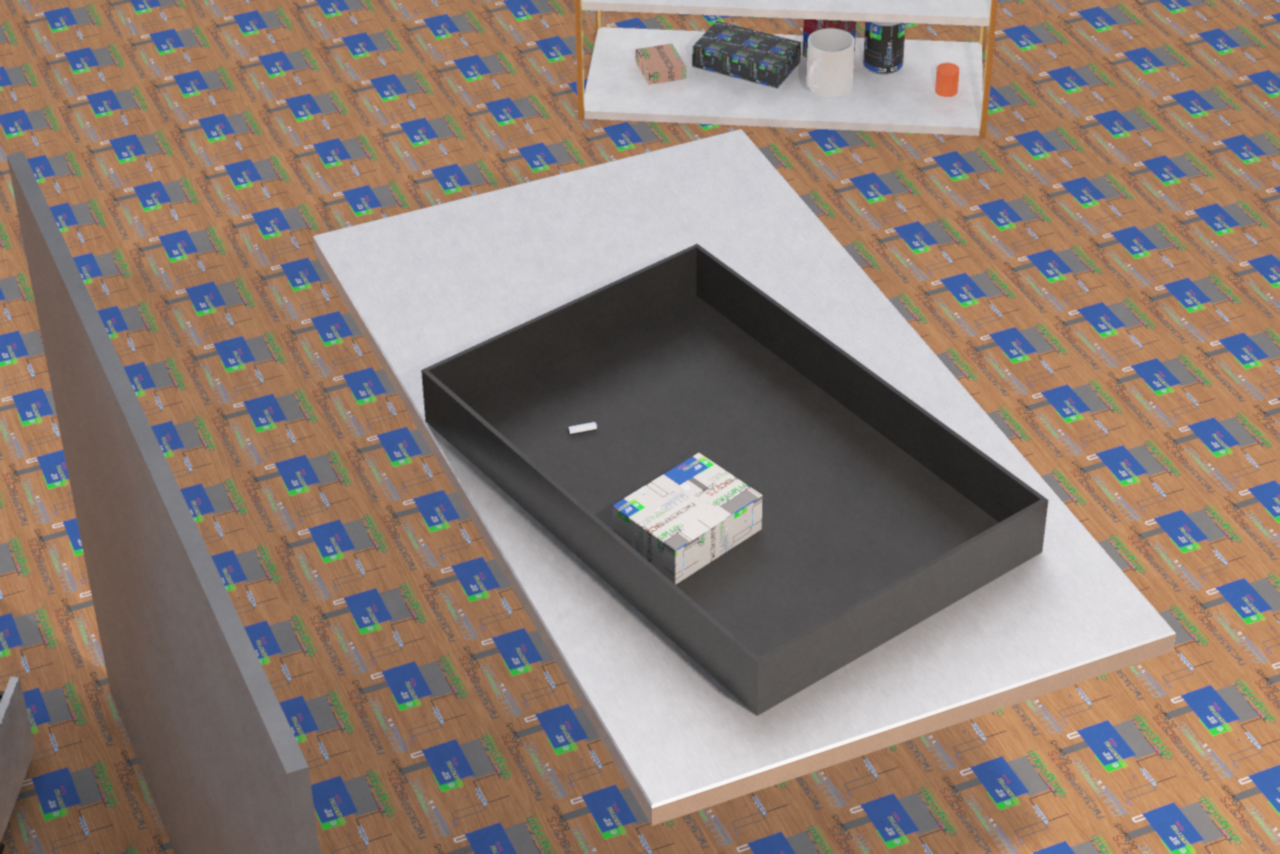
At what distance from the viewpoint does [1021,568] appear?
2811mm

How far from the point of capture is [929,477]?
9.595 feet

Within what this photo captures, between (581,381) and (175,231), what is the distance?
5.319 ft

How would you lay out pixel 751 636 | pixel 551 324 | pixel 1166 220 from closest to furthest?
pixel 751 636
pixel 551 324
pixel 1166 220

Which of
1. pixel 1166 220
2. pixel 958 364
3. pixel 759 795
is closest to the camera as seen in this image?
pixel 759 795

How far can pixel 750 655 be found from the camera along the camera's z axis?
260.5cm

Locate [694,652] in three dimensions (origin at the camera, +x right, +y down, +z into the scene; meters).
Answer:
(0.056, 0.233, 2.700)

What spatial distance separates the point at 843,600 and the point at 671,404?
378 mm

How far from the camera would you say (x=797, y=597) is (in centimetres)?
277.5

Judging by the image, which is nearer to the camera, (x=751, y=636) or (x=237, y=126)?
(x=751, y=636)

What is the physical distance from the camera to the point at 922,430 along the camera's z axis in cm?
291.4

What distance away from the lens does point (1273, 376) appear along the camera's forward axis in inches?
163.32

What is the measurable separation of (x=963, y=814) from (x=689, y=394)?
76.7 cm

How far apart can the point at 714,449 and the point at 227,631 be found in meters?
0.722

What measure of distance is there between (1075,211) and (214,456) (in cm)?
154.3

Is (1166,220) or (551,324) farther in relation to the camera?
(1166,220)

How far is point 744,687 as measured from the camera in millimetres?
2641

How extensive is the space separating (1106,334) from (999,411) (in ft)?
0.904

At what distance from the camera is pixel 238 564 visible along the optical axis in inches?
150.70

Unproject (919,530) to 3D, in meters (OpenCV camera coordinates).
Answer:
(0.305, 0.113, 2.856)

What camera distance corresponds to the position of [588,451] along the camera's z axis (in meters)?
2.965

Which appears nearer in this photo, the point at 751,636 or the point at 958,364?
the point at 751,636

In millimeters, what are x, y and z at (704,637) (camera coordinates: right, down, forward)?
(66, 215, 2668)
